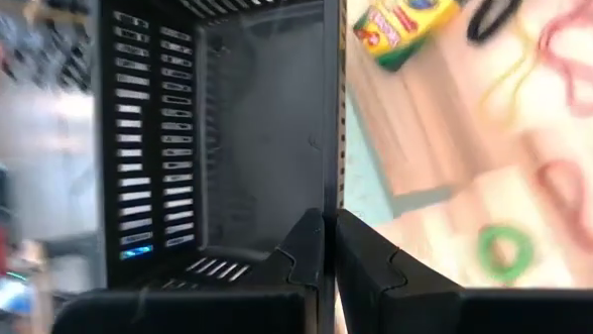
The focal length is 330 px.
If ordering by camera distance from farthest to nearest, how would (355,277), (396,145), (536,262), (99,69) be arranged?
(396,145) → (536,262) → (99,69) → (355,277)

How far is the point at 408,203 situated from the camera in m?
0.391

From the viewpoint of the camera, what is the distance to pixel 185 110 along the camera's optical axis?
19.2 cm

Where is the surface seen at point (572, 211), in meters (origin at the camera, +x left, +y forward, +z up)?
(-0.245, 0.284, -0.039)

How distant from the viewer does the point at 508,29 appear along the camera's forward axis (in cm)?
31.0

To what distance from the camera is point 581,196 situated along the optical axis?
0.280 metres

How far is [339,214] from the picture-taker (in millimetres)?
99

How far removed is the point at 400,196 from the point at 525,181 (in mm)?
131

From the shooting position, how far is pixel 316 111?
6.40 inches

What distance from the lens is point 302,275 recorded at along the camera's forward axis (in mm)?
63

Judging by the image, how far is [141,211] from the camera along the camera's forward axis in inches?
6.73

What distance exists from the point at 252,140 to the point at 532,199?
28.1cm

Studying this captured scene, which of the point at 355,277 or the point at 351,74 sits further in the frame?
the point at 351,74

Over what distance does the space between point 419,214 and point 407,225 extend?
21 mm

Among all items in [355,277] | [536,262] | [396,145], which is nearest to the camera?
[355,277]

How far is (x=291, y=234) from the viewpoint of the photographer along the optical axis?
8.4 centimetres

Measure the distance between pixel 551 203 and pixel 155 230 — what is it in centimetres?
33.2

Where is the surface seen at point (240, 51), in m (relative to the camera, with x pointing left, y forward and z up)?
(0.031, 0.183, 0.064)

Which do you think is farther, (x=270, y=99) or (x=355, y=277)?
(x=270, y=99)

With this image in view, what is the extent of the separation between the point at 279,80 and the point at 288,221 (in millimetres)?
74

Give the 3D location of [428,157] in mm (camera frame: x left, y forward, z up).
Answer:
(-151, 371, 10)

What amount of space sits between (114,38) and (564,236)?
0.378 metres

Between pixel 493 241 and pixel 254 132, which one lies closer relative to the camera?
pixel 254 132
